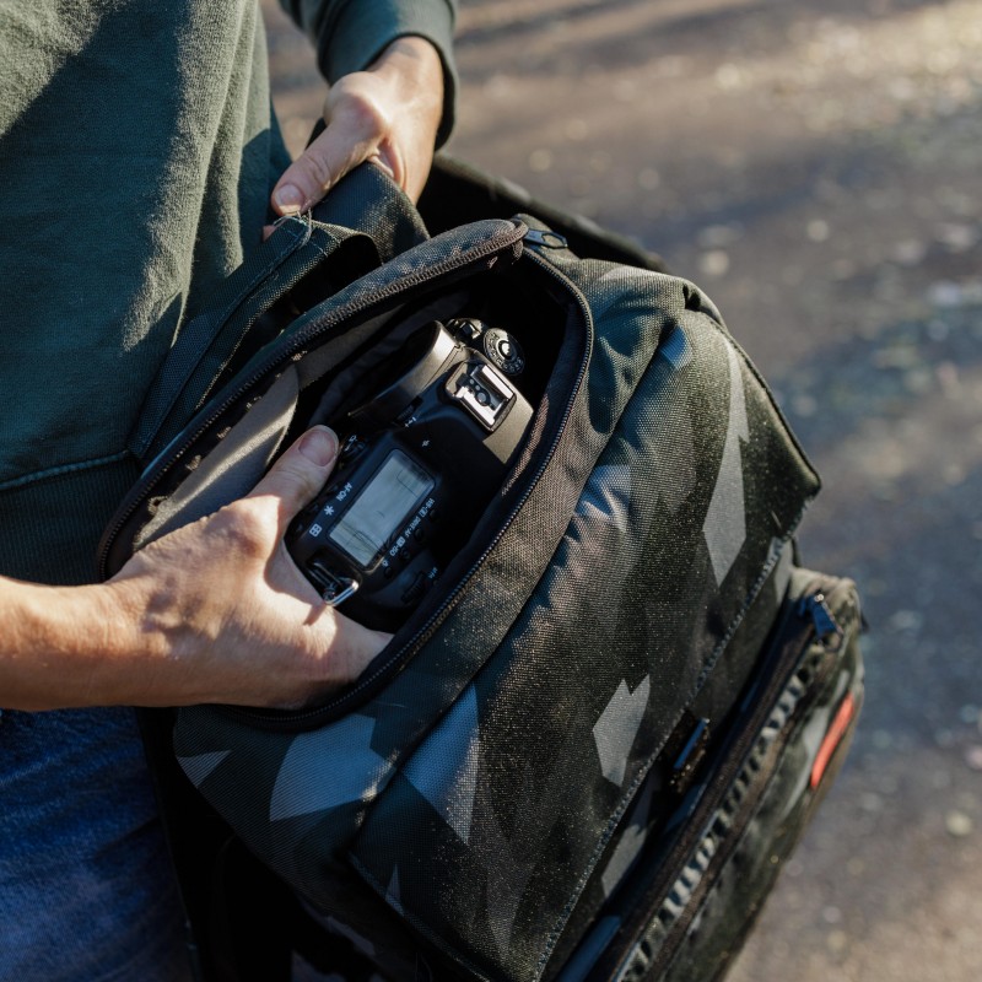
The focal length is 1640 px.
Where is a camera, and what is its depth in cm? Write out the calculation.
Position in the image: (414, 470)
Endpoints: (340, 603), (492, 328)
Size in the image = √((492 - 340)² + (603 - 328)²) = 314 px
True size ≈ 13.5 cm
Depth = focal length · true size / size in the image = 1640 · 13.5 / 314 = 70.5 cm
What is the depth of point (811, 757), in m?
0.82
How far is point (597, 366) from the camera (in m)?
0.73
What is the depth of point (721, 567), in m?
0.75
